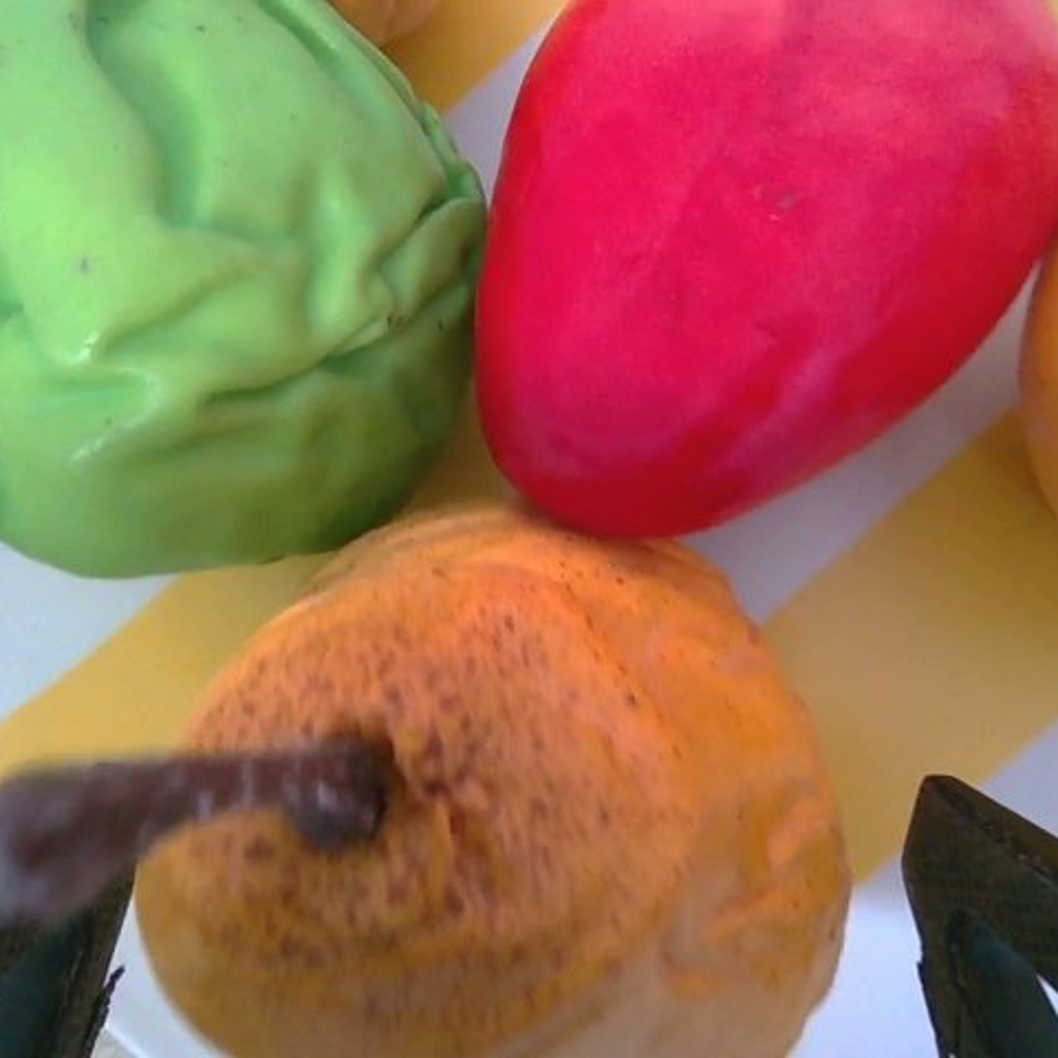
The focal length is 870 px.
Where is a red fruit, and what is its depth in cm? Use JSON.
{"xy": [772, 210], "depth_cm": 7.6}
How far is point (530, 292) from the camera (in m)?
0.08
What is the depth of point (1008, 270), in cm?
8.2
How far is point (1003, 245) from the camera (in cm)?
8.0
